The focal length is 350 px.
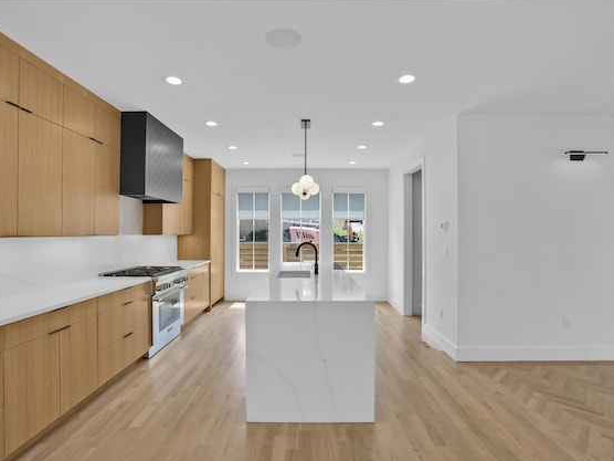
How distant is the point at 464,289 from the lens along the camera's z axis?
3.82 m

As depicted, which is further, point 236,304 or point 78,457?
point 236,304

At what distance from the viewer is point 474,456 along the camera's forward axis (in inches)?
85.2

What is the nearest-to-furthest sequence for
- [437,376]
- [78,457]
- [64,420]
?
1. [78,457]
2. [64,420]
3. [437,376]

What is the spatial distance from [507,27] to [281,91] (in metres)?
1.77

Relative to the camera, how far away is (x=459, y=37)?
91.0 inches

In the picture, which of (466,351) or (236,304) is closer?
(466,351)

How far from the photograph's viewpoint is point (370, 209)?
7088mm

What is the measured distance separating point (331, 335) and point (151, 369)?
2.16 metres

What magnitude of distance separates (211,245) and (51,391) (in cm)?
383

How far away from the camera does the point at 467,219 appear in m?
3.85

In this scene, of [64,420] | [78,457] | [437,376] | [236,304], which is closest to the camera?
[78,457]

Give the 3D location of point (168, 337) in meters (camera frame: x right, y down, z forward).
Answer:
(-1.72, 1.33, 4.27)

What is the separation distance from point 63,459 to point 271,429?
1.28 metres

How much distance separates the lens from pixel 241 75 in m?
2.84

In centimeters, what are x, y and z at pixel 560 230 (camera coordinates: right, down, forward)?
(279, 0, 387)

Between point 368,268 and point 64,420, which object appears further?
point 368,268

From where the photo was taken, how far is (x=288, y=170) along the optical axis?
7073 millimetres

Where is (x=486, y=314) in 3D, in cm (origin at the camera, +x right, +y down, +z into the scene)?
(196, 92, 383)

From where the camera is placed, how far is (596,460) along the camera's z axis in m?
2.15

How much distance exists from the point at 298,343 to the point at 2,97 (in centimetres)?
259

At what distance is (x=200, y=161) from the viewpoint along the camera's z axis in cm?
605

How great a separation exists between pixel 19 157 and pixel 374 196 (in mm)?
5792
